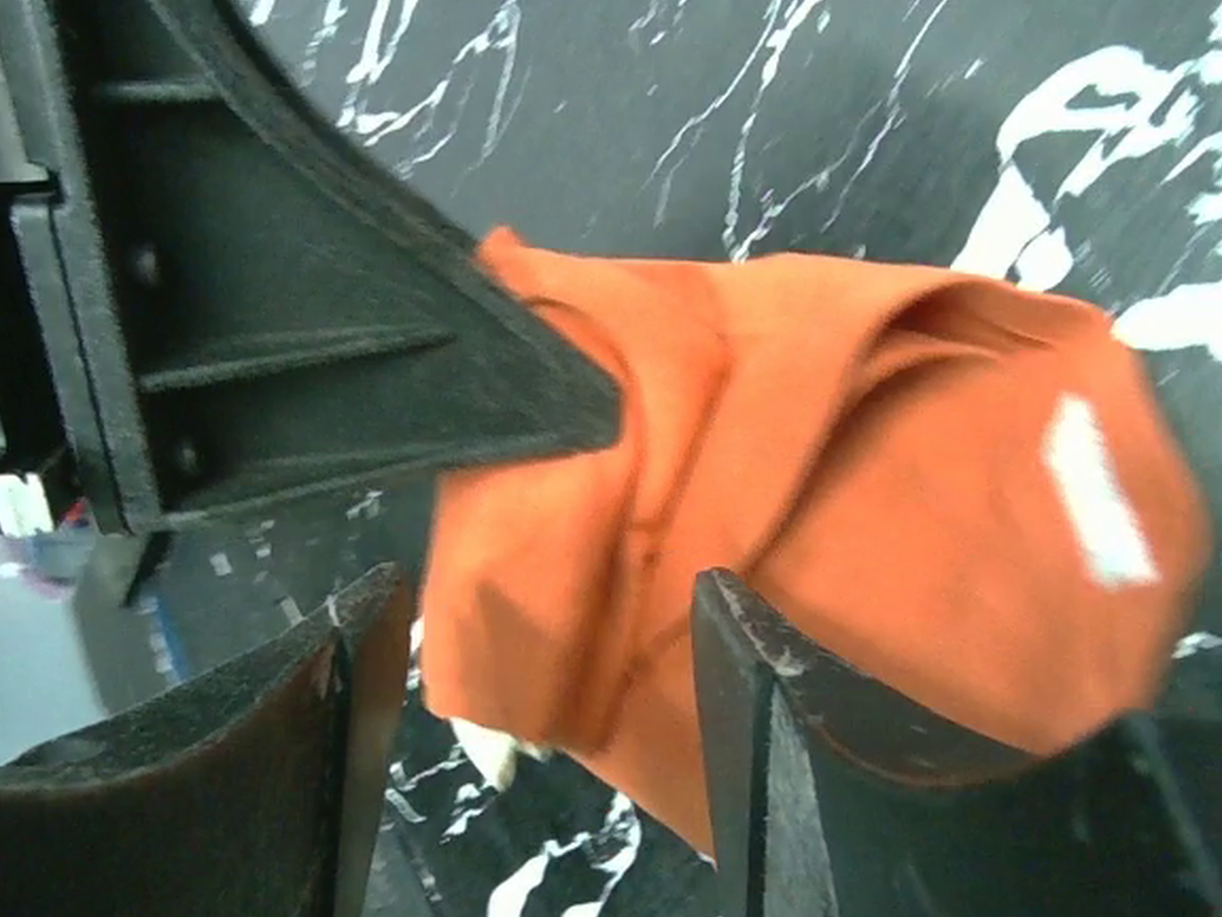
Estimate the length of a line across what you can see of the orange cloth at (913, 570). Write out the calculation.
Physical span ≈ 11.9 cm
Edge pixels: (436, 519), (1189, 600)
Span in the image = √((1189 − 436)² + (600 − 519)²) = 757 px
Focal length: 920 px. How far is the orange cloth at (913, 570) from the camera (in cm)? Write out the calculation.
Distance = focal length × physical span ÷ span in the image = 920 × 11.9 ÷ 757 = 14.5 cm
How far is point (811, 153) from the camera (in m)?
0.167
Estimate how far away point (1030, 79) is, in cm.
14.2
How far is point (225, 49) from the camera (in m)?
0.120
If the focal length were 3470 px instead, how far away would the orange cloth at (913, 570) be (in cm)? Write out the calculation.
Distance = focal length × physical span ÷ span in the image = 3470 × 11.9 ÷ 757 = 54.5 cm
